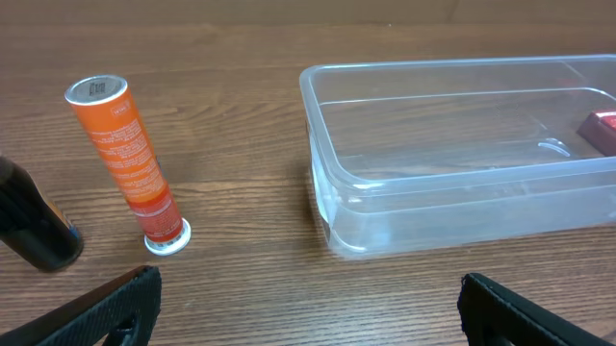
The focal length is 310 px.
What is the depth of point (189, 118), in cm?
35.3
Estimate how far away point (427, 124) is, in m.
0.308
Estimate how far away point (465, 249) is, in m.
0.256
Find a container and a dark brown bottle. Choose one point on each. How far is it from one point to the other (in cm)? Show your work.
Container: pixel (456, 163), depth ≈ 32.4 cm
Dark brown bottle: pixel (39, 234), depth ≈ 20.1 cm
Offset across the image ≈ 33.2 cm
Depth offset = 32.4 − 20.1 = 12.3 cm
Total distance = √(offset across the image² + depth offset²) = √(33.2² + 12.3²) = 35.4 cm
